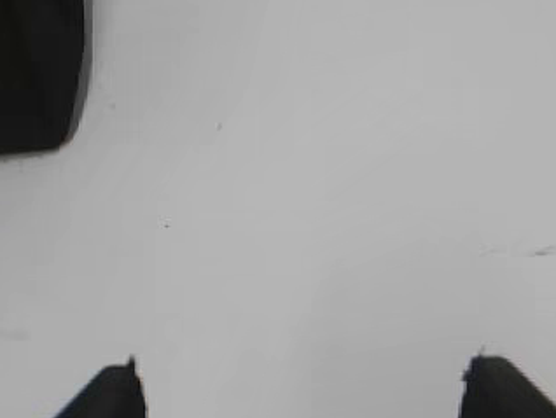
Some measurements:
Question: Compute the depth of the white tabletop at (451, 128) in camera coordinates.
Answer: Approximately 41.3 cm.

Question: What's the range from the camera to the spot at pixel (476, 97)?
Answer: Approximately 42.4 cm.

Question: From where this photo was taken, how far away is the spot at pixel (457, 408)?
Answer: Approximately 32.9 cm.

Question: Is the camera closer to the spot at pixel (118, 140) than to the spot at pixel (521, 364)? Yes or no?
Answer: No.

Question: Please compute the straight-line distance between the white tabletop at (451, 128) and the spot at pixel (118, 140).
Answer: Approximately 16.1 cm.

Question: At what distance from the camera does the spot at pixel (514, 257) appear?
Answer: Approximately 36.8 cm.

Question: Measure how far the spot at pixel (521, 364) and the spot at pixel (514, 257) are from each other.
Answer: Approximately 5.1 cm.

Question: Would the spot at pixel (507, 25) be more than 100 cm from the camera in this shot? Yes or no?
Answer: No.

